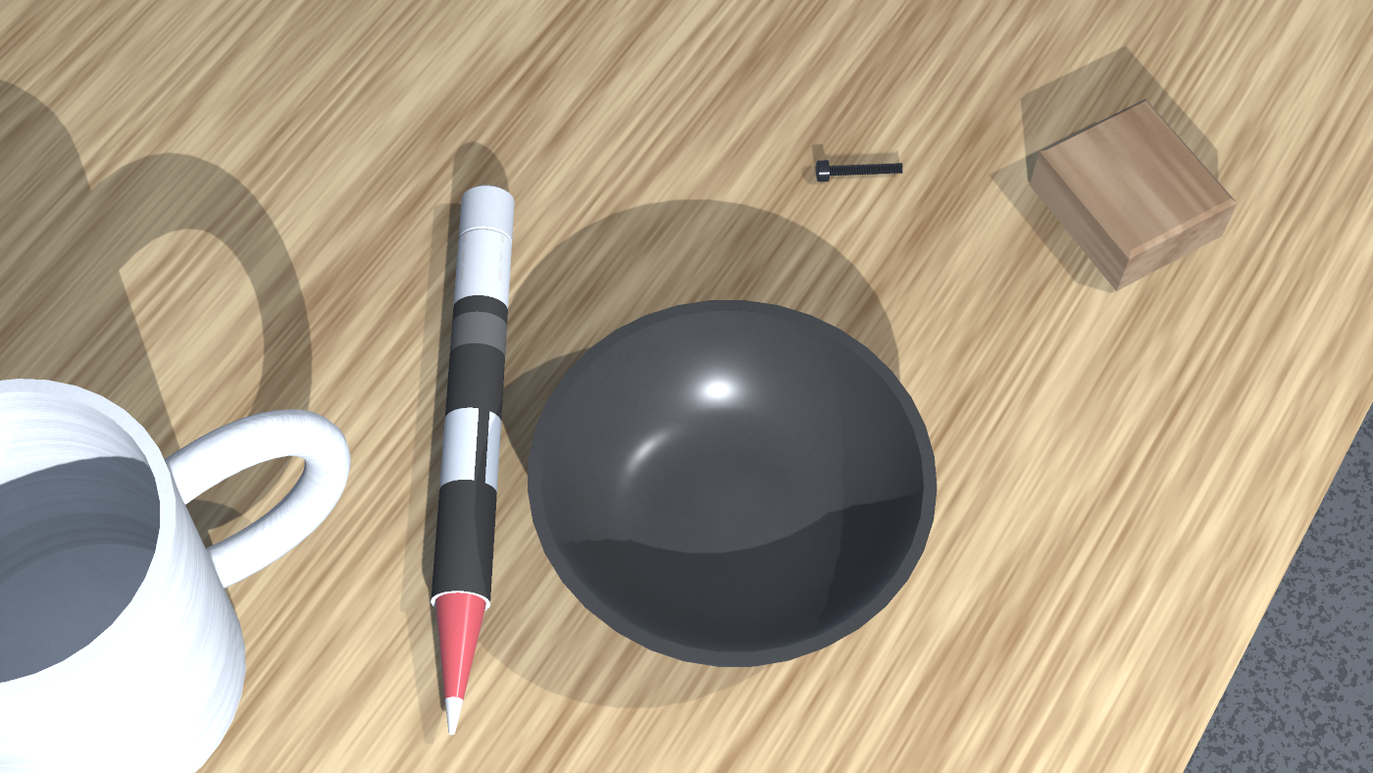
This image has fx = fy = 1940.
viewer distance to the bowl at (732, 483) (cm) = 46.5
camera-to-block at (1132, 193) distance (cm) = 49.2
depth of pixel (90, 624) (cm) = 44.4
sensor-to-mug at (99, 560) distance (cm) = 45.2
